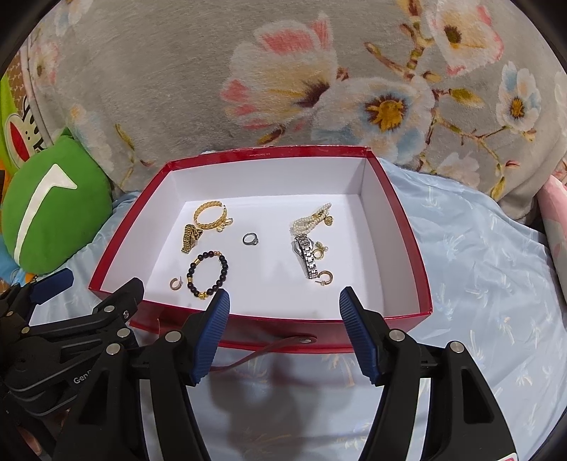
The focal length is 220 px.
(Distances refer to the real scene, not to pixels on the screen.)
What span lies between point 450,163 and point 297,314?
1.352 ft

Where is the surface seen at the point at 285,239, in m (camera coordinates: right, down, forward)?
(0.001, 0.002, 0.301)

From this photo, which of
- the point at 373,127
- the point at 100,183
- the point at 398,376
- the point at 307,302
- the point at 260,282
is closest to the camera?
the point at 398,376

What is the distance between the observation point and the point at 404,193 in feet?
1.07

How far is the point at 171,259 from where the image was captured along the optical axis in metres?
0.29

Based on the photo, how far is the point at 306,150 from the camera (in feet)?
0.97

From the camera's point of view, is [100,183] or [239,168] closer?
[239,168]

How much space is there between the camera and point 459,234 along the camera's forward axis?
0.914ft

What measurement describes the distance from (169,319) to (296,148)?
0.867 feet

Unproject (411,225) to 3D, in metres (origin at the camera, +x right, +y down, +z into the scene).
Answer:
(0.198, -0.020, 0.301)

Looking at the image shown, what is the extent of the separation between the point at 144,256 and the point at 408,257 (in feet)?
1.06

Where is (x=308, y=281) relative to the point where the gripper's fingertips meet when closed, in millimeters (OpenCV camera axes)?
(27, 14, 128)

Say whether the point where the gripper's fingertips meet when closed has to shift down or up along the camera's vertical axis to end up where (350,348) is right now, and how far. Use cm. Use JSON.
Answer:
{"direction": "down", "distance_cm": 7.7}

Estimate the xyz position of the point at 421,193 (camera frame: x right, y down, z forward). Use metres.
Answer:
(0.232, -0.076, 0.318)

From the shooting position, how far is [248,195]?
0.36 meters

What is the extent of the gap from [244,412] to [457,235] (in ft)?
1.25

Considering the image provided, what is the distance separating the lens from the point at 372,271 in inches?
10.13

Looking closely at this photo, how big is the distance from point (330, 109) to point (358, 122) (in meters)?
0.05

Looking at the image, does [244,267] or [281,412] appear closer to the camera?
[281,412]

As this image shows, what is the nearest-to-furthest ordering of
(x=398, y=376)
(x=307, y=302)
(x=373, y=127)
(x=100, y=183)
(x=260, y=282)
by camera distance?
1. (x=398, y=376)
2. (x=307, y=302)
3. (x=260, y=282)
4. (x=373, y=127)
5. (x=100, y=183)

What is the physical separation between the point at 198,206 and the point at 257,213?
11.4cm

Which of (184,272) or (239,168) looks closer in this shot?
(184,272)

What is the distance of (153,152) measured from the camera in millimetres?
348

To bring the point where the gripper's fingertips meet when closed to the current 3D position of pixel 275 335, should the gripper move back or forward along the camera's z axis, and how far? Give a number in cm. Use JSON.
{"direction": "forward", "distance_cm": 3.8}

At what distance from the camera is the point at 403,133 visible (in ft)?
1.01

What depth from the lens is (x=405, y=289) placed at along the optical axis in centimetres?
17.9

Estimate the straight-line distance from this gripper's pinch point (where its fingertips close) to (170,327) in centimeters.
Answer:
11.8
